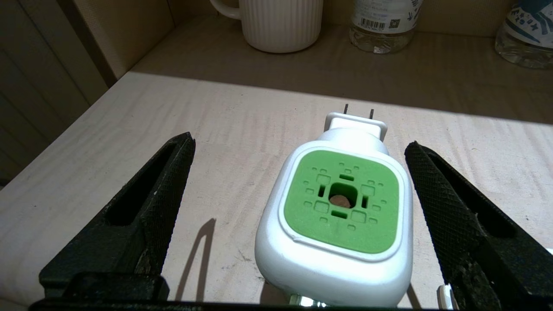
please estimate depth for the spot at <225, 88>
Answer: 274 mm
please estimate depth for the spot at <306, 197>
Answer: 89 mm
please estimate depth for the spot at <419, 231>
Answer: 169 mm
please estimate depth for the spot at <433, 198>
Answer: 96 mm
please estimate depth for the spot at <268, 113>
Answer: 247 mm
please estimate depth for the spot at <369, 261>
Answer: 77 mm
